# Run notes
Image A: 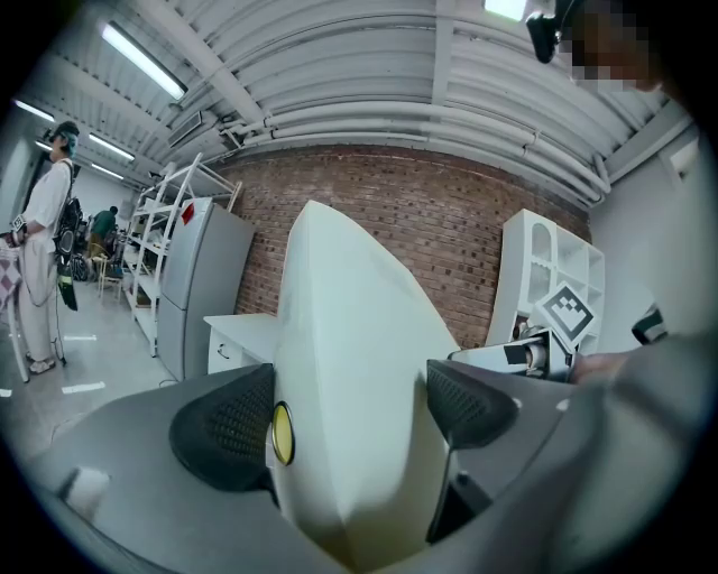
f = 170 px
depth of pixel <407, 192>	125 cm
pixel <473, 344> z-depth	105 cm
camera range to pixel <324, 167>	143 cm
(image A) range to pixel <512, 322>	76 cm
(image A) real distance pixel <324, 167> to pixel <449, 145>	115 cm
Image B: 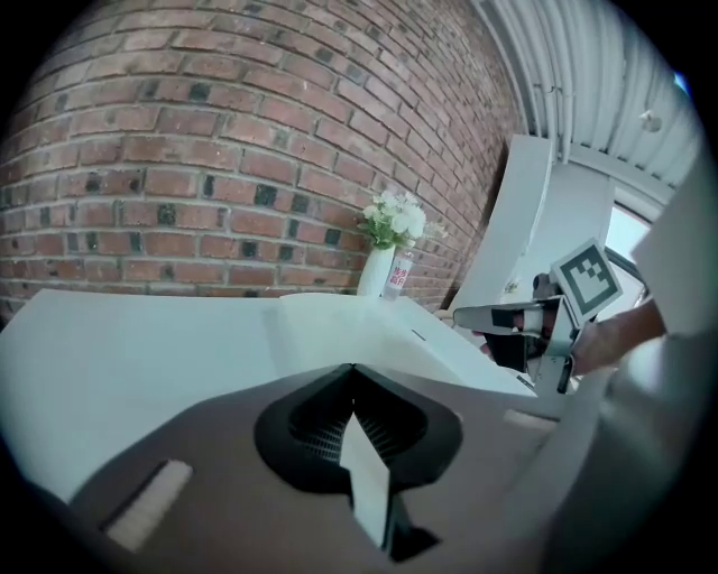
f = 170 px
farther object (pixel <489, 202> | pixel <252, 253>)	pixel <489, 202>
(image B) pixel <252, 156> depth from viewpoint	24 cm
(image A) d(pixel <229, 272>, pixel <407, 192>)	167 cm
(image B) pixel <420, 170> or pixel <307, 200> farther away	pixel <420, 170>
